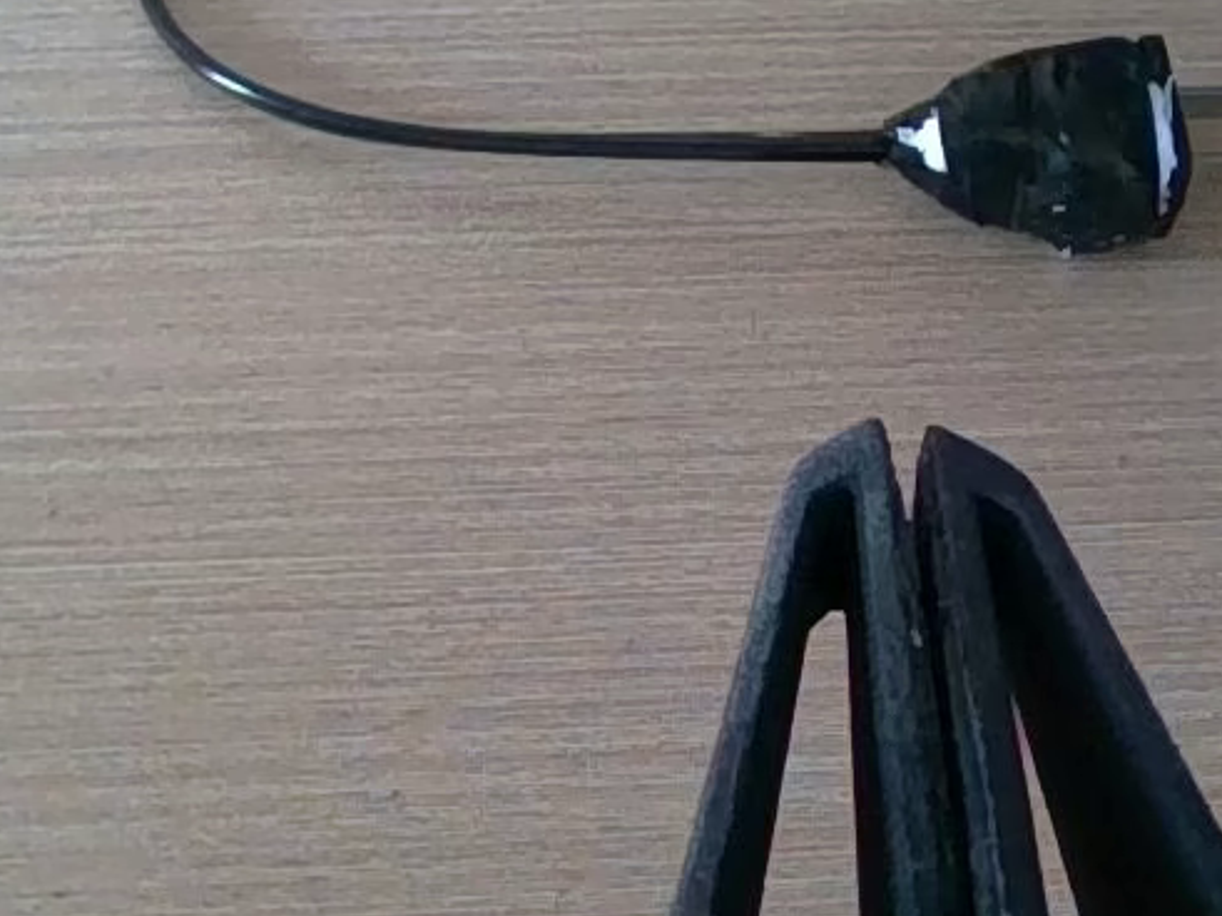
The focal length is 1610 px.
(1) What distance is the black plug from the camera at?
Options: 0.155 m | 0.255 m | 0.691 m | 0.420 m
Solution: 0.255 m
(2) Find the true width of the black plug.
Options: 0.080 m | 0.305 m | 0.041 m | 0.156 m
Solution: 0.041 m
